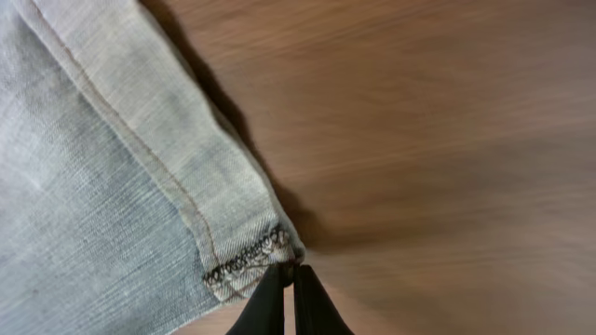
Tell me the distance between the surface at (291, 260) and the surface at (486, 295). (Unit: cm) Number only.
6
Tell me the distance between the surface at (56, 38) and the surface at (488, 180). (Unit: cm) Number only.
15
Tell me the distance between the surface at (450, 153) and the surface at (413, 142). (Unit: cm) Number only.
1
i need the depth for the surface at (56, 38)
(Unit: cm) Number only.
10
What's the depth of the surface at (488, 180) in this frame, in cm? Number only.
9
The surface at (450, 153) is how far from the camera, in cm? Number only.
9
